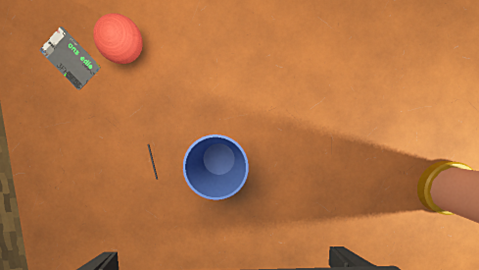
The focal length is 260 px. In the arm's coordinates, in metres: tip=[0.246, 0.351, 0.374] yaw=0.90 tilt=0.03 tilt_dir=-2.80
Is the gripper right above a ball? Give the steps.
Ball: pixel (118, 38)
Where the gripper would land: (228, 170)
Error right in the picture ≈ -0.147 m
Error up in the picture ≈ 0.193 m
Picture right, in the arm's axes = (cos(yaw), sin(yaw)) = (cos(0.90), sin(0.90)) = (0.622, 0.783)
Picture up, in the arm's axes = (-sin(yaw), cos(yaw)) = (-0.783, 0.622)
Move = error right · picture right + error up · picture up = -0.147 · (0.622, 0.783) + 0.193 · (-0.783, 0.622) = (-0.243, 0.005) m
Goal = tip + move = (0.246, 0.351) + (-0.243, 0.005) = (0.003, 0.356) m
Length of the move = √((-0.243)² + 0.005²) = 0.243 m
Lined up (within 0.02 m)? 0.243 ≥ 0.02, so no
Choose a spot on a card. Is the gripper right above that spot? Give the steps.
Card: pixel (70, 58)
Where the gripper would land: (228, 170)
Error right in the picture ≈ -0.251 m
Error up in the picture ≈ 0.186 m
Picture right, in the arm's axes = (cos(yaw), sin(yaw)) = (cos(0.90), sin(0.90)) = (0.622, 0.783)
Picture up, in the arm's axes = (-sin(yaw), cos(yaw)) = (-0.783, 0.622)
Move = error right · picture right + error up · picture up = -0.251 · (0.622, 0.783) + 0.186 · (-0.783, 0.622) = (-0.302, -0.081) m
Goal = tip + move = (0.246, 0.351) + (-0.302, -0.081) = (-0.056, 0.270) m
Length of the move = √((-0.302)² + (-0.081)²) = 0.313 m
Lined up (within 0.02 m)? 0.313 ≥ 0.02, so no
